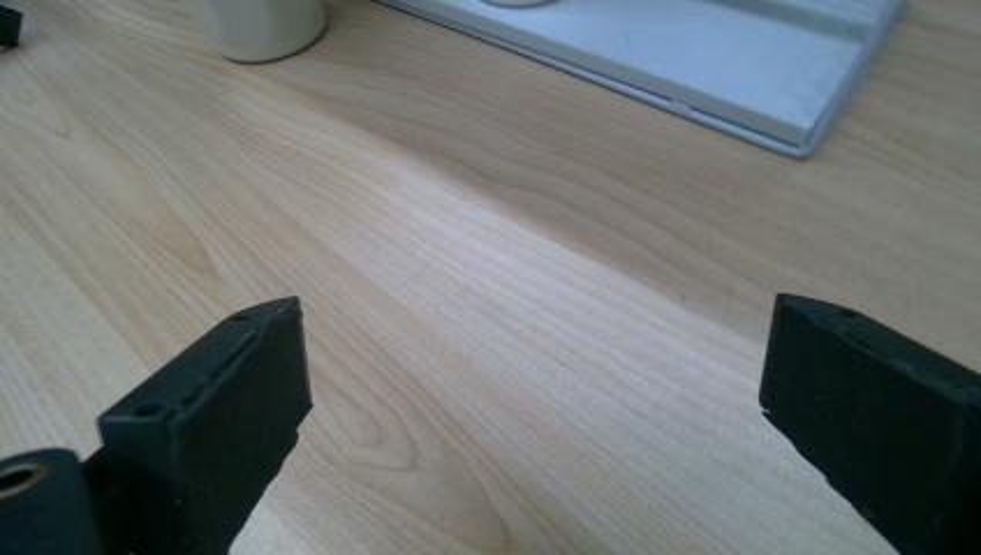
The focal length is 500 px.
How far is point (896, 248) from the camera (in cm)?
18.7
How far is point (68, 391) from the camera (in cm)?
17.7
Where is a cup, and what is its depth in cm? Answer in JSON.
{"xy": [260, 28], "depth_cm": 27.2}
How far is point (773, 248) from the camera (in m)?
0.191
